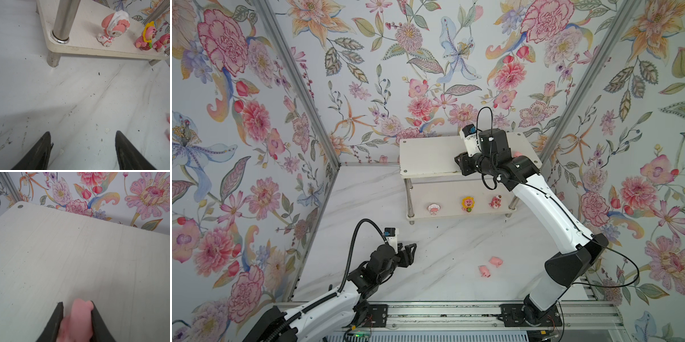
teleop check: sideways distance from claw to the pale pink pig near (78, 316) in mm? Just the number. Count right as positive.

+5

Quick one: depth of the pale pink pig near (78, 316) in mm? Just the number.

78

